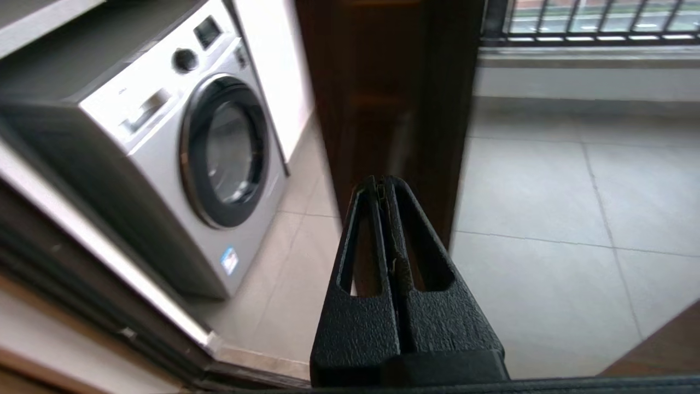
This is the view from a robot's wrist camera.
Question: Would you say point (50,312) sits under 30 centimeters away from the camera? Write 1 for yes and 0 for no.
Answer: 0

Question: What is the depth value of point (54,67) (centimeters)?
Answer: 84.0 centimeters

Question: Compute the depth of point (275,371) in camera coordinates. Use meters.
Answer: 1.147 meters

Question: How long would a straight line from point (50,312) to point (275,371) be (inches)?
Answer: 26.3 inches

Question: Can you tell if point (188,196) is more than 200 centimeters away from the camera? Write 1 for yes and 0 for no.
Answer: 0

